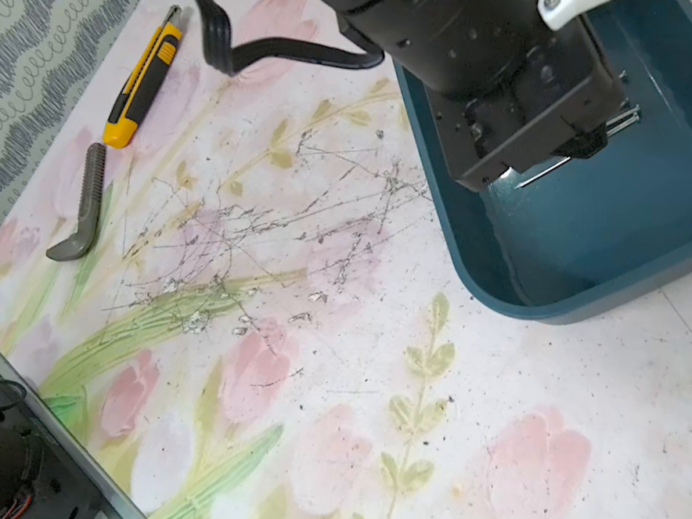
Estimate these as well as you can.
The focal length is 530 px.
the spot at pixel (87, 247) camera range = 587 millimetres
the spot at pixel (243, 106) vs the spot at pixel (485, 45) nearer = the spot at pixel (485, 45)
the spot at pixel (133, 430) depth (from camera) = 472 millimetres
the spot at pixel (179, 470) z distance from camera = 430 millimetres
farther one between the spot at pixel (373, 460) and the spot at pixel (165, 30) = the spot at pixel (165, 30)
